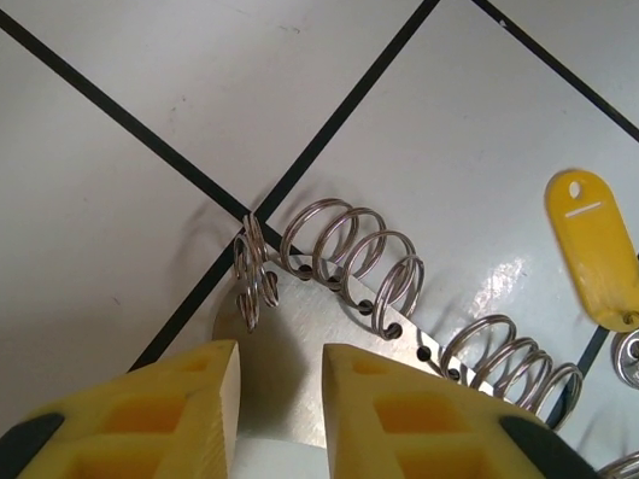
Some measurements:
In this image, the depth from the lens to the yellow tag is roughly 14.1 centimeters.
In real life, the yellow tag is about 5.0 centimeters long.
